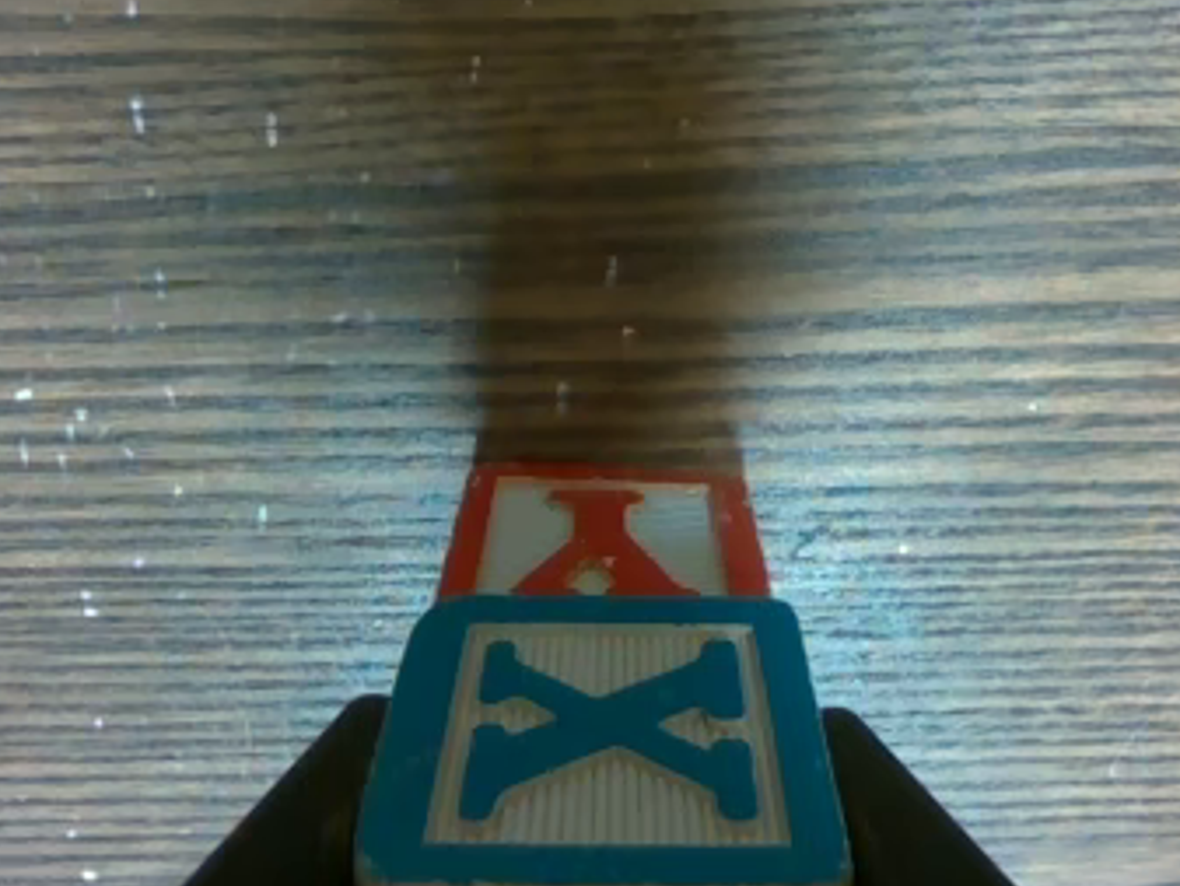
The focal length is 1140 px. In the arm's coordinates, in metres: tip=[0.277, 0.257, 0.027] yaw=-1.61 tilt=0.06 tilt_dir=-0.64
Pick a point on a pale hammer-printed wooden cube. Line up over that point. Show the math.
Pale hammer-printed wooden cube: pixel (600, 789)
Spot straight below the gripper: (624, 541)
Error right in the picture ≈ -0.003 m
Error up in the picture ≈ 0.015 m, ignoring height (the point only appears below the landing spot because of the viewpoint)
Picture right, in the arm's axes = (cos(yaw), sin(yaw)) = (cos(-1.61), sin(-1.61)) = (-0.039, -0.999)
Picture up, in the arm's axes = (-sin(yaw), cos(yaw)) = (0.999, -0.039)
Move = error right * picture right + error up * picture up = -0.003 * (-0.039, -0.999) + 0.015 * (0.999, -0.039) = (0.015, 0.002) m
New position = tip + move = (0.277, 0.257) + (0.015, 0.002) = (0.292, 0.259) m
Length of the move = sqrt(0.015^2 + 0.002^2) = 0.015 m
Lined up already (within 0.02 m)? 0.015 < 0.02, so yes
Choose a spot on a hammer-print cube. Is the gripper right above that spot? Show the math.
Hammer-print cube: pixel (568, 527)
Spot straight below the gripper: (624, 541)
Error right in the picture ≈ -0.005 m
Error up in the picture ≈ 0.010 m
Picture right, in the arm's axes = (cos(yaw), sin(yaw)) = (cos(-1.61), sin(-1.61)) = (-0.039, -0.999)
Picture up, in the arm's axes = (-sin(yaw), cos(yaw)) = (0.999, -0.039)
Move = error right * picture right + error up * picture up = -0.005 * (-0.039, -0.999) + 0.010 * (0.999, -0.039) = (0.010, 0.005) m
New position = tip + move = (0.277, 0.257) + (0.010, 0.005) = (0.287, 0.262) m
Length of the move = sqrt(0.010^2 + 0.005^2) = 0.011 m
Lined up (within 0.02 m)? 0.011 < 0.02, so yes
